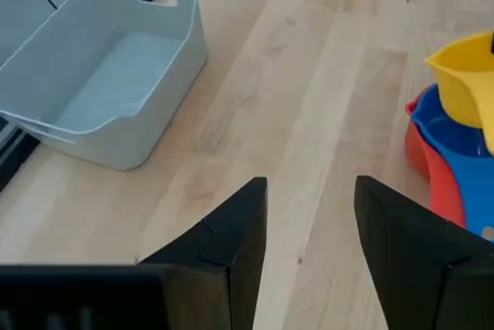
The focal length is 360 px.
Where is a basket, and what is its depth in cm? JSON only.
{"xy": [92, 83], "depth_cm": 41.3}
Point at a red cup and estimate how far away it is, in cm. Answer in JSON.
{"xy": [425, 159], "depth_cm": 29.8}
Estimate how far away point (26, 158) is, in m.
0.368
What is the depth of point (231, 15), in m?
0.464
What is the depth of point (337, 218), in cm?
30.7
